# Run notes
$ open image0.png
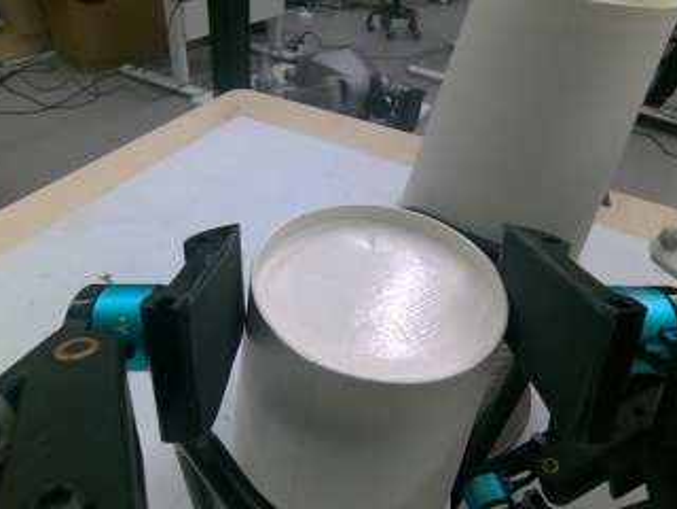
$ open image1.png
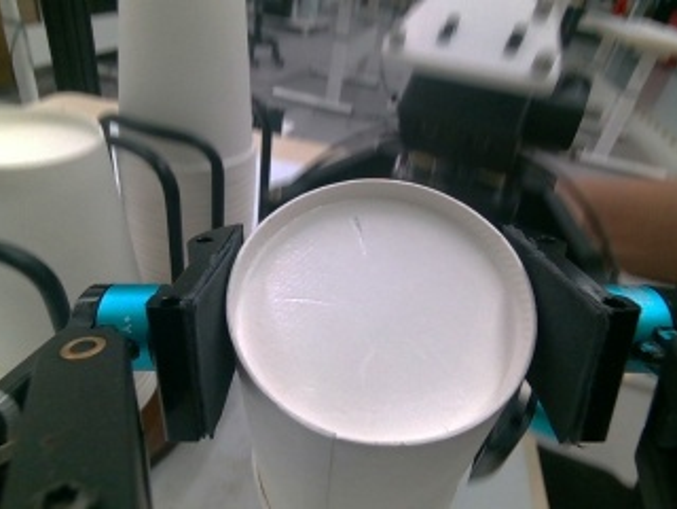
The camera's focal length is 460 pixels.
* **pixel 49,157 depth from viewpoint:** 14.9 centimeters
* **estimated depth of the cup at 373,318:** 8.6 centimeters
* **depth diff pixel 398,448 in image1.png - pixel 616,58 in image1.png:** -293.5 centimeters
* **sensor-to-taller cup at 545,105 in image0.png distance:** 12.8 centimeters
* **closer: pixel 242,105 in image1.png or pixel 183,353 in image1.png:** pixel 183,353 in image1.png
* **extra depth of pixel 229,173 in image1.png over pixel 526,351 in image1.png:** 15.4 centimeters
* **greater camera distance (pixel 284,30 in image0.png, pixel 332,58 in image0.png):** pixel 284,30 in image0.png
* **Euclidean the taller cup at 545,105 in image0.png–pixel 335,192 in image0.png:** 28.3 centimeters
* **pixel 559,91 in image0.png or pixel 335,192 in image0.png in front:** pixel 559,91 in image0.png
